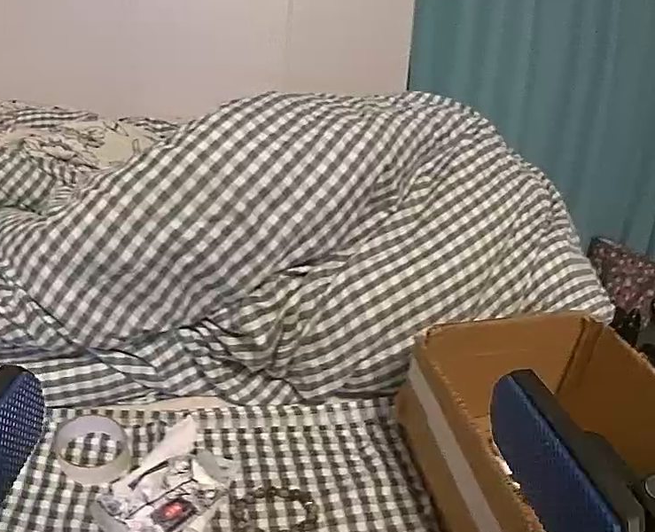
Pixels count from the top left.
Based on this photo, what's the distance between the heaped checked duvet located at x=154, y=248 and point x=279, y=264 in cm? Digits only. 13.8
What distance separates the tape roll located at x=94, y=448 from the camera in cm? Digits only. 53.9
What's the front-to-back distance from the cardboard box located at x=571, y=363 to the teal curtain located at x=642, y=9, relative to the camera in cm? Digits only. 90.7
